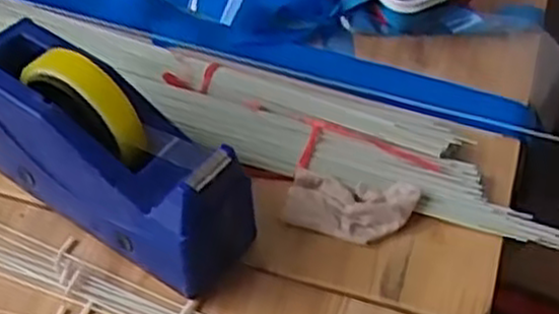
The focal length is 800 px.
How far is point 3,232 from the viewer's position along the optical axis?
1.835 feet

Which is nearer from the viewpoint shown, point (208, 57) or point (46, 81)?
point (46, 81)

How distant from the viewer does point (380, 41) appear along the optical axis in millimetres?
710

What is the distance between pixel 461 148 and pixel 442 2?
15.0cm

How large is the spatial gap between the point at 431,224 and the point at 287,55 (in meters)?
0.201

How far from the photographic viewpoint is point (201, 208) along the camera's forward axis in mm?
482

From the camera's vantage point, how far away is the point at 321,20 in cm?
71.1

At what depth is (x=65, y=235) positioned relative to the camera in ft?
1.829

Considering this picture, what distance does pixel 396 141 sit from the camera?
603 millimetres

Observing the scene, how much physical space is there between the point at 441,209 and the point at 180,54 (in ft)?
0.811

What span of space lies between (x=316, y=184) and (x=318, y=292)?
0.084m

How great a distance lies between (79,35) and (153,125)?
0.625ft

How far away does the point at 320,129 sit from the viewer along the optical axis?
61.1cm

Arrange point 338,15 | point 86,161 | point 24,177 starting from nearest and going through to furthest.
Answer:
point 86,161, point 24,177, point 338,15

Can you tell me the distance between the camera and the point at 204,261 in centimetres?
51.2

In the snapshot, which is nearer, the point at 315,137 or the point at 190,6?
the point at 315,137

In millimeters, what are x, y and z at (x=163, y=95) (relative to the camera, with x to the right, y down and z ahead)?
(-90, -48, 635)

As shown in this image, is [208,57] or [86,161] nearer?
[86,161]

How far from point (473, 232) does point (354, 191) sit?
9.0 cm

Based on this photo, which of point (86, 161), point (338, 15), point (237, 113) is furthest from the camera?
point (338, 15)

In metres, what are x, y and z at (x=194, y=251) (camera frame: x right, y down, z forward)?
(-0.053, 0.059, 0.498)

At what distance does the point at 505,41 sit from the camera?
71.9 cm

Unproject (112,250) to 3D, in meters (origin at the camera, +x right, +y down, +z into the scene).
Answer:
(-0.113, 0.064, 0.548)
